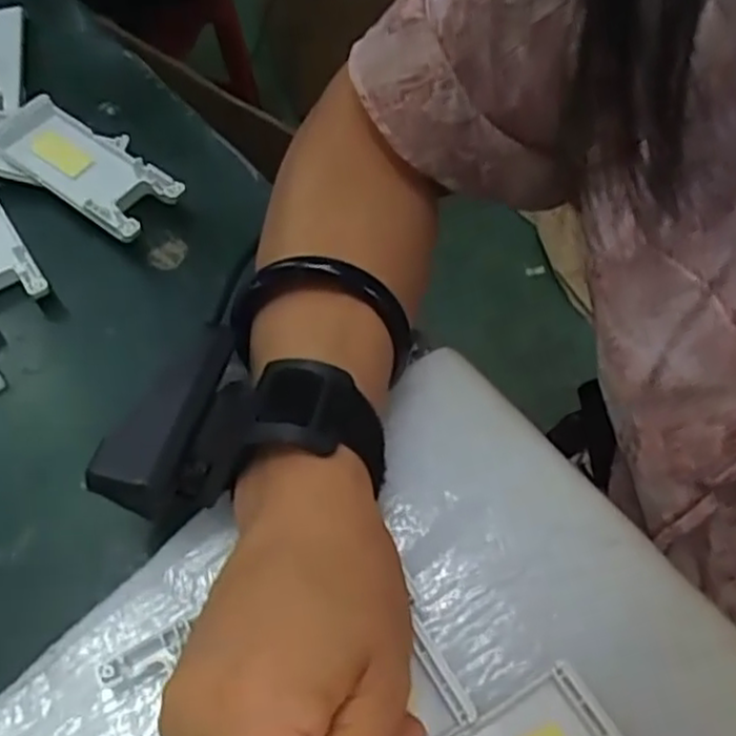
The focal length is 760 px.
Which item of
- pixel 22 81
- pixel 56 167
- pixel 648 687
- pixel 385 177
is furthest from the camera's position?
pixel 22 81

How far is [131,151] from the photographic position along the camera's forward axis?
0.388 meters

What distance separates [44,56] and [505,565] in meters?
0.380

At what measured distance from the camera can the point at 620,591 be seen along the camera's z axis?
0.279 m

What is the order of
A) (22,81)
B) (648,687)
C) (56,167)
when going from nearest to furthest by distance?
1. (648,687)
2. (56,167)
3. (22,81)

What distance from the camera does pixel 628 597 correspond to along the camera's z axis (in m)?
0.278

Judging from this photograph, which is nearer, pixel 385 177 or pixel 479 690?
pixel 479 690

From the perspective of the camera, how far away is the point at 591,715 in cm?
24.4

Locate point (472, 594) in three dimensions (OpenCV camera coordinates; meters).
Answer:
(0.038, 0.081, 0.277)

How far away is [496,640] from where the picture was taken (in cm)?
26.7

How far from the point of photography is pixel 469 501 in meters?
0.298

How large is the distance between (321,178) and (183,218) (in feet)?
0.260

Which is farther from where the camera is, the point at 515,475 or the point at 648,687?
the point at 515,475

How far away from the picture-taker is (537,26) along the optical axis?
10.63 inches

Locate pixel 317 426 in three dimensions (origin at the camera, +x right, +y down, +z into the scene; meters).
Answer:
(-0.016, 0.019, 0.245)

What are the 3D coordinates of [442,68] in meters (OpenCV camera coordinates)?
(0.029, -0.116, 0.295)

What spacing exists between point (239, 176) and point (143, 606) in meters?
0.214

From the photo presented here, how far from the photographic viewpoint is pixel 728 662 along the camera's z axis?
0.270 m

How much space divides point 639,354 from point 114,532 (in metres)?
0.212

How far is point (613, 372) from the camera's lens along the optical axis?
303 millimetres

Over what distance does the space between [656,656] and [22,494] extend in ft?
0.811

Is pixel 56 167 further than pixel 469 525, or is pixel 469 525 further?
pixel 56 167

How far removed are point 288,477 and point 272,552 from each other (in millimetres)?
28
